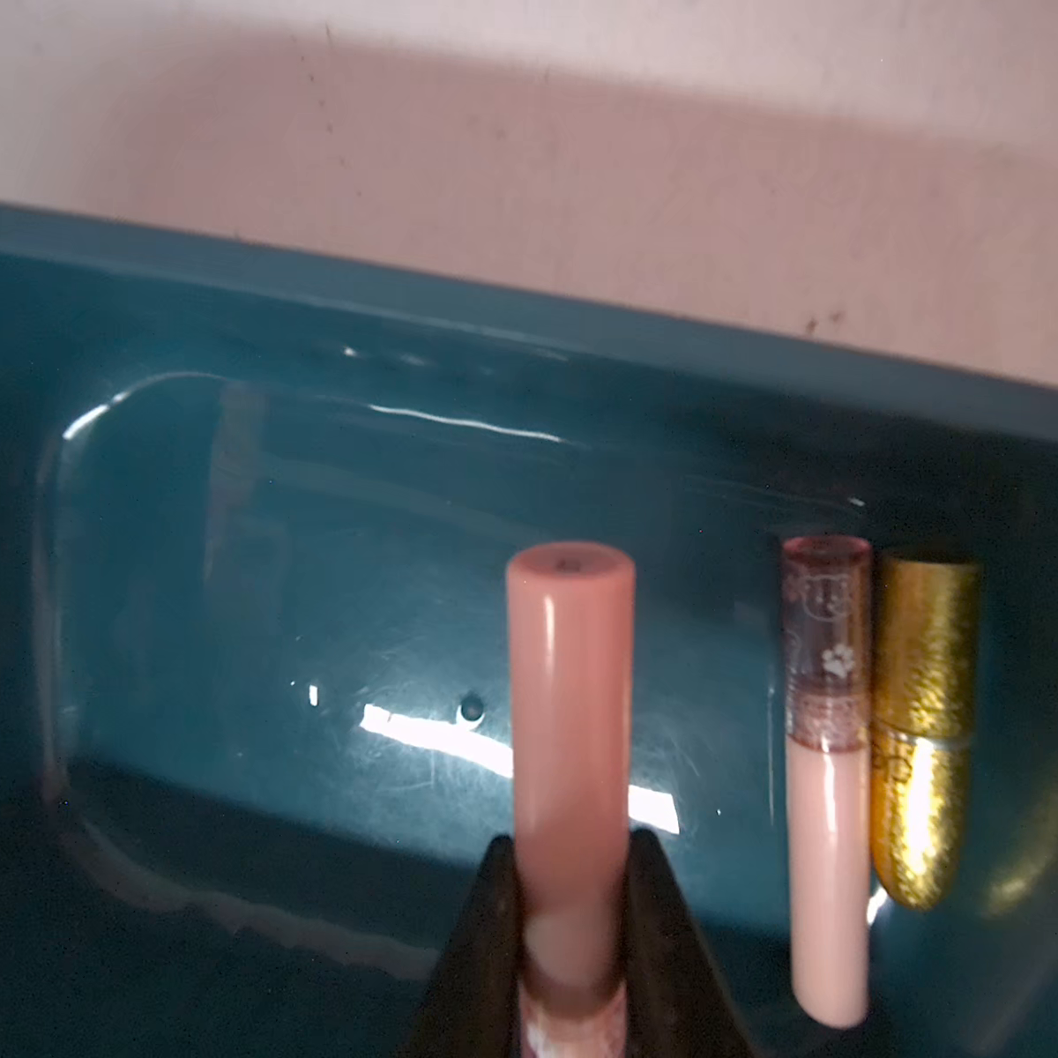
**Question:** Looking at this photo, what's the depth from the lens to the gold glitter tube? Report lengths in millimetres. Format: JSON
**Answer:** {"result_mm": 124}

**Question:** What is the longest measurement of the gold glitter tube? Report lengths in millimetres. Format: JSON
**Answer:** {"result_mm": 73}

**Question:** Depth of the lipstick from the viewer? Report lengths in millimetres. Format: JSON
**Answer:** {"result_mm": 78}

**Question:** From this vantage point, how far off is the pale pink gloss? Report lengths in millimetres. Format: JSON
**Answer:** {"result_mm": 132}

